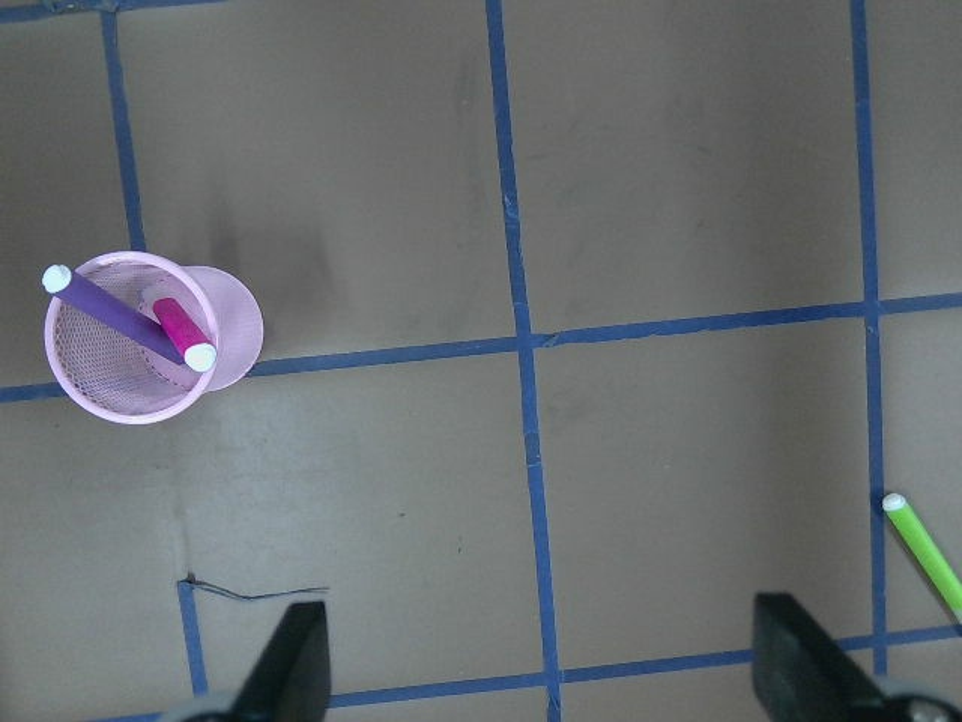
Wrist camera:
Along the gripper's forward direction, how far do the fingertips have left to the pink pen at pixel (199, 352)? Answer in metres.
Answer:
0.202
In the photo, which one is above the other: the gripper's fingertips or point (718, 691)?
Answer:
the gripper's fingertips
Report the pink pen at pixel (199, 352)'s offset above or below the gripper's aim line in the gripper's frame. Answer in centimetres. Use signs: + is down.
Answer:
-4.0
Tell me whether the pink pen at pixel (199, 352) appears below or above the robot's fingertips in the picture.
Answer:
above
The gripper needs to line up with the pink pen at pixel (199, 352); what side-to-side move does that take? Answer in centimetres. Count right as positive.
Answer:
-15.8
